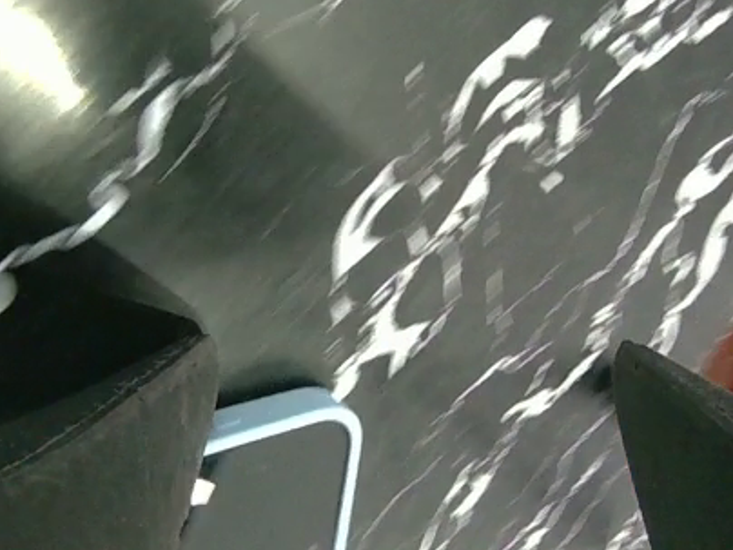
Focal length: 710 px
Which of these two is further from the camera: pixel (151, 483), pixel (610, 57)?
pixel (610, 57)
In this picture, how far from the camera is pixel (49, 358), in cm? Number only.
13.4
In this picture, how far from the camera is pixel (601, 66), in cm? Number only.
19.0
which is nearer, pixel (267, 369) or pixel (28, 471)
pixel (28, 471)
Distance of pixel (240, 545) from the lens, in cm? Number only.
17.3
How far would I have to move to get from pixel (601, 66) to pixel (240, 545) in a straight line, in cm? Number only.
15.5
